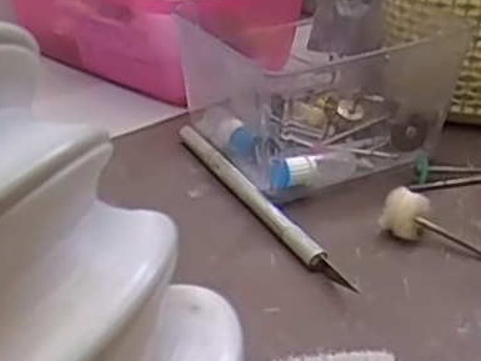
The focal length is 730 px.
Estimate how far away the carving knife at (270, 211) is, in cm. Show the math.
Edge pixels: (184, 126), (347, 289)
Real span across the view ≈ 9.6 cm
Span in the image = √((347 - 184)² + (289 - 126)²) = 231 px
Distance = focal length × real span / span in the image = 730 × 9.6 / 231 = 30.3 cm
